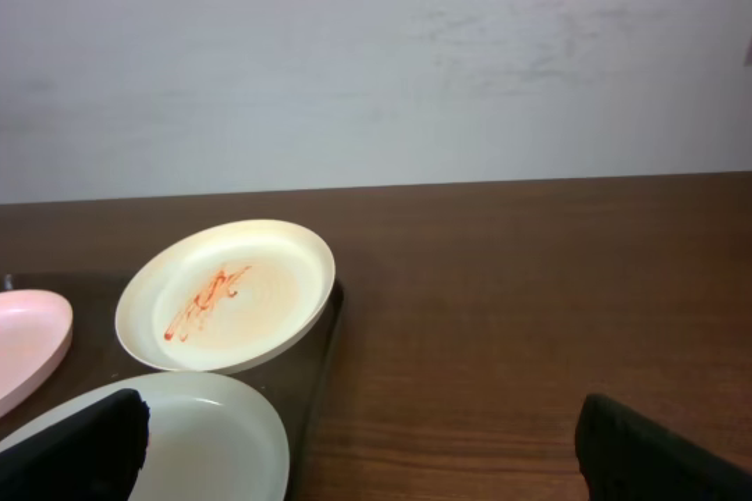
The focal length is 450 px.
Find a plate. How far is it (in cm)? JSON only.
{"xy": [222, 301], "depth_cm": 40.3}
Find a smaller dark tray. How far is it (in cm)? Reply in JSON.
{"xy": [287, 377], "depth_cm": 33.0}
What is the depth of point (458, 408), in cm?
29.2
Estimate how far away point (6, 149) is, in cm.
67.5
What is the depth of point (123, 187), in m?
0.684
